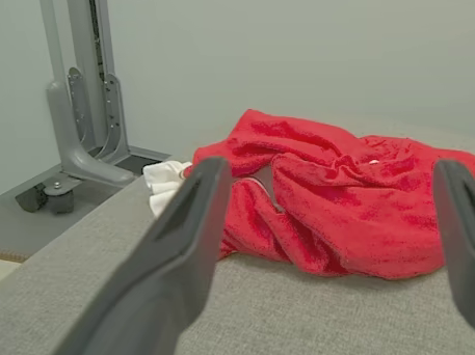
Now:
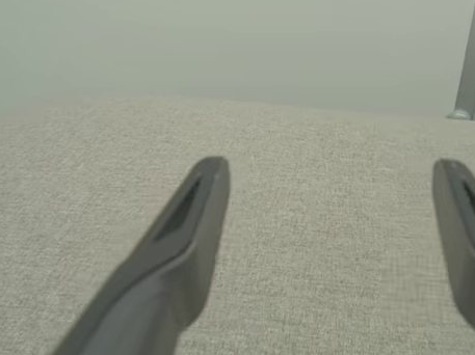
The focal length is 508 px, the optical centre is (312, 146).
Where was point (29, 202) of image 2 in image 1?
hidden
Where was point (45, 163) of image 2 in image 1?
hidden
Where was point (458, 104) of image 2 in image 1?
out of view
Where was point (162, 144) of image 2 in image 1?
hidden
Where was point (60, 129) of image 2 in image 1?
hidden
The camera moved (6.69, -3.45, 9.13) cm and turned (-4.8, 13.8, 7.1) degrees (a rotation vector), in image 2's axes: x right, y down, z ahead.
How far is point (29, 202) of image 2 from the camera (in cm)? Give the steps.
In image 1: hidden, so can't triangulate
Depth by eye: about 33.0 cm
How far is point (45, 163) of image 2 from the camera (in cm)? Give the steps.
In image 1: hidden, so can't triangulate
Depth by eye: about 37.5 cm
